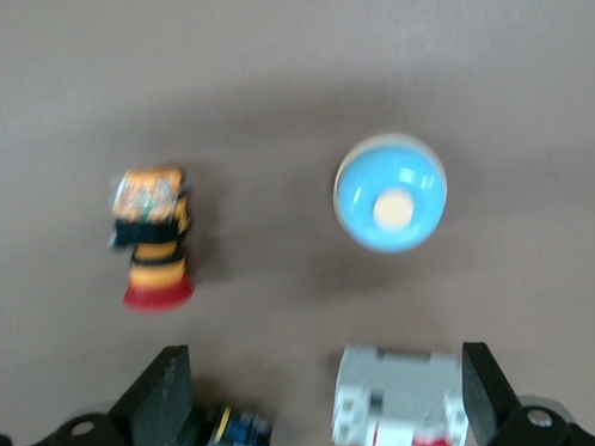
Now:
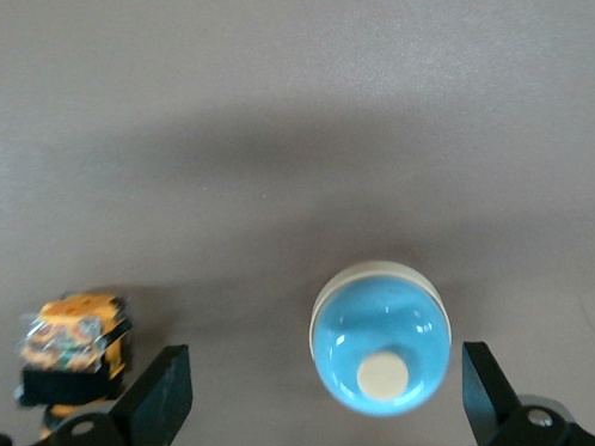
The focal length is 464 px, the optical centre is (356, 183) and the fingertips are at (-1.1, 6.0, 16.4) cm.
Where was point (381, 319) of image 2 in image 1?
[391, 172]
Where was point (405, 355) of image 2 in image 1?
[410, 195]
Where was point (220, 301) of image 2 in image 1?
[261, 171]
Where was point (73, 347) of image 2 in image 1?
[150, 205]
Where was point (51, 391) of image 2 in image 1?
[137, 237]
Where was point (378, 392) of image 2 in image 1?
[389, 225]
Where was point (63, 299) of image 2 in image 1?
[140, 169]
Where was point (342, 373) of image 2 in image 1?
[361, 213]
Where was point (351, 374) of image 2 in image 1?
[368, 213]
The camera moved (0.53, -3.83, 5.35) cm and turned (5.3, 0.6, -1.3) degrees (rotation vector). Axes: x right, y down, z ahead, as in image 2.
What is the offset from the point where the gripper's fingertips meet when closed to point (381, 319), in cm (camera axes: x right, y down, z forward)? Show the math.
Same point in image 1: (391, 172)
Lens distortion: small
With the camera's turn undone = (391, 172) rotated by (-5.3, -0.6, 1.3) degrees = (386, 216)
Shift in y = 216 − 319 = -103 px
Pixels from centre = 216 − 183 = 33 px
Depth = (focal length × move down − pixels from centre × move ahead) / shift = (464 × (-3.83) − 33 × 5.35) / (-103) = (-1777.12 − 176.55) / (-103) = -1953.67 / (-103) = 19.0 cm
Right of the camera = (x − centre x) × depth / focal length = (381 − 356) × 19.0 / 464 = 1.0 cm
Down from the camera = (y − centre y) × depth / focal length = (319 − 183) × 19.0 / 464 = 5.6 cm
Offset = (right, down, depth) − fingertips = (1.0, 5.6, 19.0) − (-1.1, 6.0, 16.4) = (2.1, -0.4, 2.6) cm
Would the fingertips close on that exact spot? no
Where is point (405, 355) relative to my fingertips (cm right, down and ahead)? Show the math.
Same point in image 1: (410, 195)
Lens distortion: small
With the camera's turn undone = (410, 195) rotated by (-5.3, -0.6, 1.3) degrees = (405, 239)
Shift in y = 239 − 355 = -116 px
Pixels from centre = 239 − 183 = 56 px
Depth = (focal length × move down − pixels from centre × move ahead) / shift = (464 × (-3.83) − 56 × 5.35) / (-116) = (-1777.12 − 299.6) / (-116) = -2076.72 / (-116) = 17.9 cm
Right of the camera = (x − centre x) × depth / focal length = (405 − 356) × 17.9 / 464 = 1.9 cm
Down from the camera = (y − centre y) × depth / focal length = (355 − 183) × 17.9 / 464 = 6.6 cm
Offset = (right, down, depth) − fingertips = (1.9, 6.6, 17.9) − (-1.1, 6.0, 16.4) = (3.0, 0.6, 1.5) cm
Would the fingertips close on that exact spot? maybe
